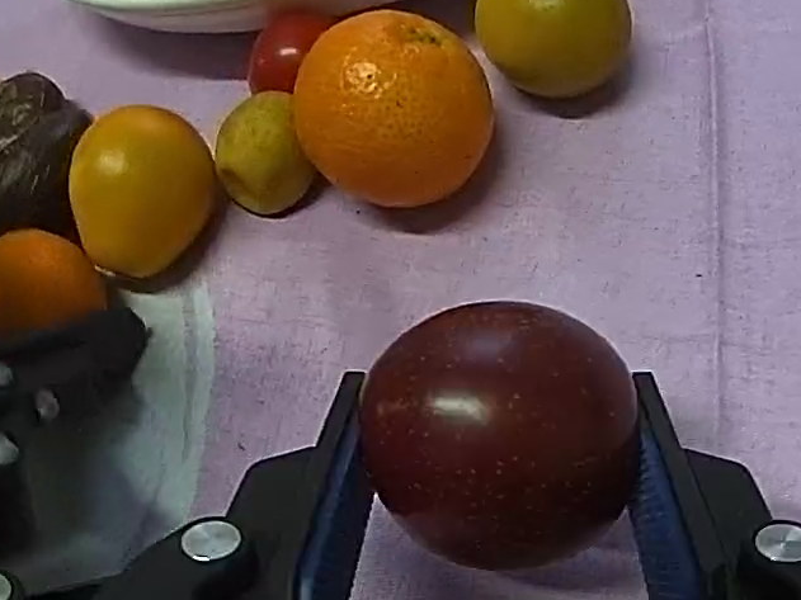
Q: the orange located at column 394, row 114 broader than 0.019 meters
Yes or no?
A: yes
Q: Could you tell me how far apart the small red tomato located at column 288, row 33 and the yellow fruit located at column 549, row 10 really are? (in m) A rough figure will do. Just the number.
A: 0.07
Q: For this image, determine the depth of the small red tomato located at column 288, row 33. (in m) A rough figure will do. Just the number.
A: 0.20
